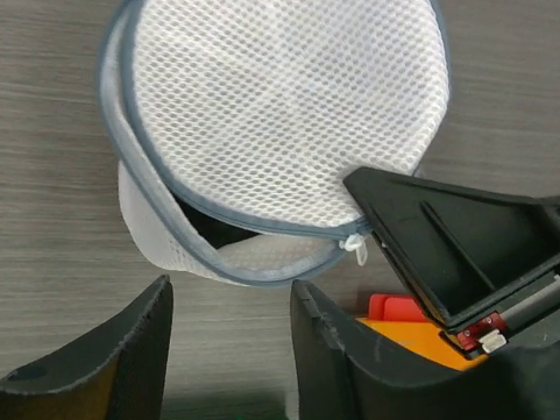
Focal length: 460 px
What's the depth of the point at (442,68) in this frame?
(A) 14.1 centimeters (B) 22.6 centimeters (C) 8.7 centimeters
B
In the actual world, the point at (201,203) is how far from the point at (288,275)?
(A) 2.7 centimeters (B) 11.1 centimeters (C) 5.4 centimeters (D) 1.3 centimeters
C
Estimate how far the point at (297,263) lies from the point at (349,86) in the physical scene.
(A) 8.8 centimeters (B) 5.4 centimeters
A
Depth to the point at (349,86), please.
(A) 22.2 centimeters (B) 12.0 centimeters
A
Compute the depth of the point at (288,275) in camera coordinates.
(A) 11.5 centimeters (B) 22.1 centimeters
B
